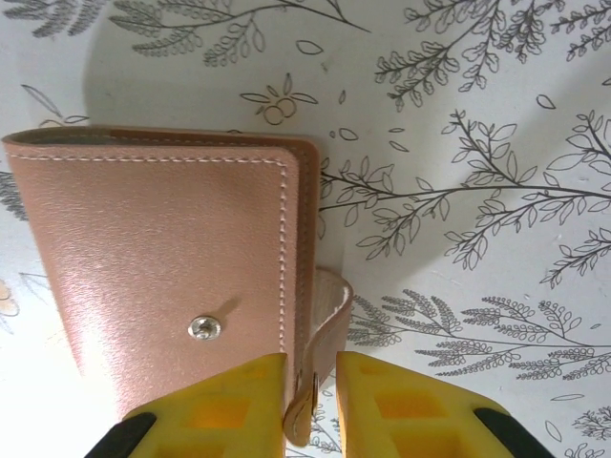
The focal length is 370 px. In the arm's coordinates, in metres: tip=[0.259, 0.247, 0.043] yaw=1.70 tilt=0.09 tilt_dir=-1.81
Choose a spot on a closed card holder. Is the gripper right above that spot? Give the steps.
Closed card holder: pixel (172, 277)
Spot straight below the gripper: (317, 323)
Error right in the image ≈ -0.038 m
Error up in the image ≈ 0.020 m
Image right, in the arm's axes = (cos(yaw), sin(yaw)) = (cos(1.70), sin(1.70)) = (-0.129, 0.992)
Image up, in the arm's axes = (-sin(yaw), cos(yaw)) = (-0.992, -0.129)
Move = error right × image right + error up × image up = -0.038 × (-0.129, 0.992) + 0.020 × (-0.992, -0.129) = (-0.015, -0.040) m
New position = tip + move = (0.259, 0.247) + (-0.015, -0.040) = (0.244, 0.207) m
Length of the move = √((-0.015)² + (-0.040)²) = 0.043 m
Lined up (within 0.02 m)? 0.043 ≥ 0.02, so no
